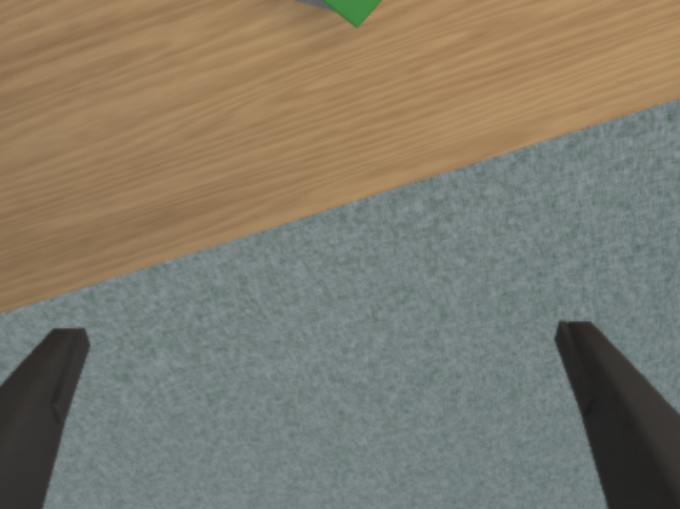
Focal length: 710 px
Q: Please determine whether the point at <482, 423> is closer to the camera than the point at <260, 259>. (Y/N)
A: N
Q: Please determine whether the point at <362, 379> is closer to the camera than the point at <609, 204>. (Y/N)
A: N
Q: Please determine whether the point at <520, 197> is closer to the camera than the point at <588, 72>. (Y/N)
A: N
